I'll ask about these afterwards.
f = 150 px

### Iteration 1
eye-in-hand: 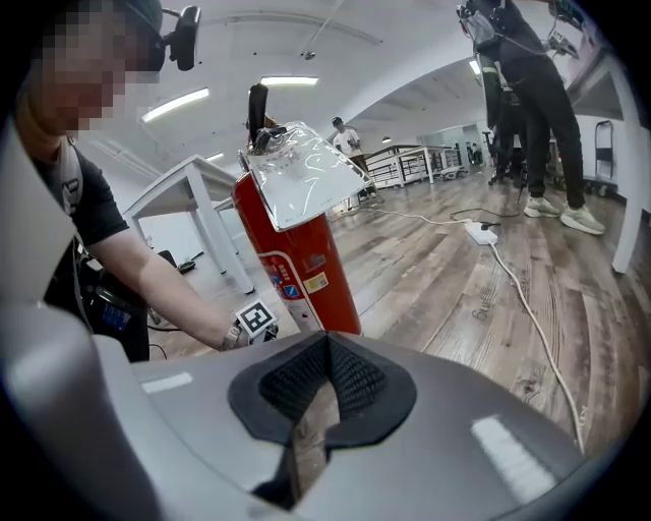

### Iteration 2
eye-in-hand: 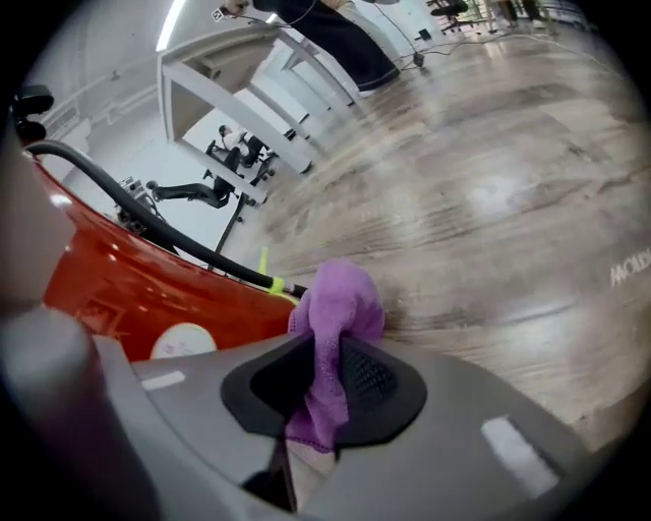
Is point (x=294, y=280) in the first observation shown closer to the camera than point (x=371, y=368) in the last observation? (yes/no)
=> No.
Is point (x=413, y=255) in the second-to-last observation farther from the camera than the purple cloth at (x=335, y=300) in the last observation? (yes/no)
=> Yes.
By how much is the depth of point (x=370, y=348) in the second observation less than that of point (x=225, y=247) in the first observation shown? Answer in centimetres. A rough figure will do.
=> 60 centimetres.
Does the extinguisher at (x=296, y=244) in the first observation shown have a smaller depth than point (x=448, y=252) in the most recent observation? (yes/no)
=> No.
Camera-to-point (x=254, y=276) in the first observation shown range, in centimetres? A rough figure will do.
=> 100 centimetres.
